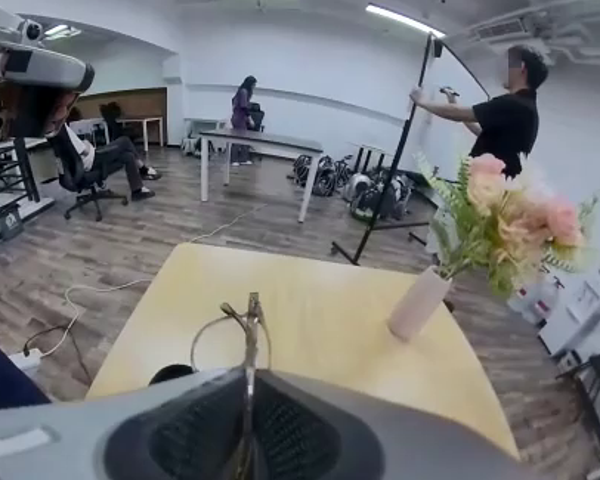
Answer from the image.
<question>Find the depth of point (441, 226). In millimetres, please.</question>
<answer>~297 millimetres.</answer>
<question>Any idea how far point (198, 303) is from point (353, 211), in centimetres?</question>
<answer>~279.7 centimetres.</answer>
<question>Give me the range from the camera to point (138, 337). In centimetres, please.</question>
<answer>~24.7 centimetres.</answer>
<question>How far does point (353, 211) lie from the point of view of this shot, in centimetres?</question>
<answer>~295.0 centimetres.</answer>
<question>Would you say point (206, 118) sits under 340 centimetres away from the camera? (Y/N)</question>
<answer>N.</answer>
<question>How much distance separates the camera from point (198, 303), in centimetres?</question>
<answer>~33.3 centimetres.</answer>
